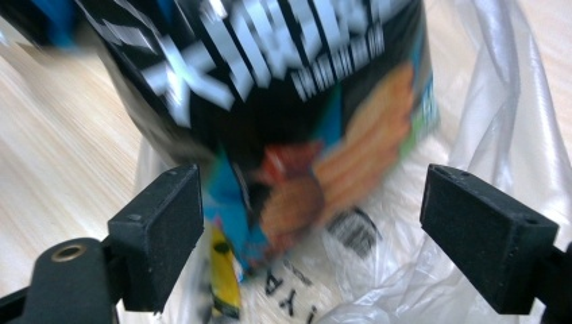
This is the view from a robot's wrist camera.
measured distance pixel (529, 95) to pixel (271, 263) (cm) ... 26.3
camera range to the blurred crisp bag at (283, 101) (cm) ... 12.4
pixel (464, 120) or pixel (296, 294) in front ... pixel (296, 294)
camera depth of pixel (529, 95) (cm) ... 25.5
pixel (271, 263) vs pixel (551, 51) nearer ... pixel (271, 263)
the blurred crisp bag at (283, 101) ↔ pixel (282, 303) distance (cm) ... 12.7
pixel (282, 303) or pixel (524, 15) farther away ... pixel (524, 15)
straight-line distance pixel (296, 294) to pixel (524, 15) (cm) ... 35.0
